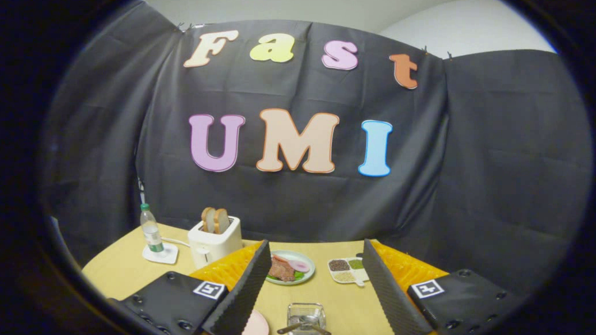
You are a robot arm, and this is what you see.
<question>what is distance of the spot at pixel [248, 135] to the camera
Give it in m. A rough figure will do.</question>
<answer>Its depth is about 0.79 m.</answer>
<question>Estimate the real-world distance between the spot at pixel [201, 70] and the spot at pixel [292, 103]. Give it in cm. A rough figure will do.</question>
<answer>Approximately 54 cm.</answer>
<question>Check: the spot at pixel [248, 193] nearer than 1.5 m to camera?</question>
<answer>Yes.</answer>
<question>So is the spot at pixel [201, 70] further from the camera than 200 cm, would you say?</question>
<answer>No.</answer>
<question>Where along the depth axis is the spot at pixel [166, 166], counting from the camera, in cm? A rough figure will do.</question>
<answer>It's 76 cm away.</answer>
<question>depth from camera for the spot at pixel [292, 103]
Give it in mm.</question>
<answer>797 mm, roughly.</answer>
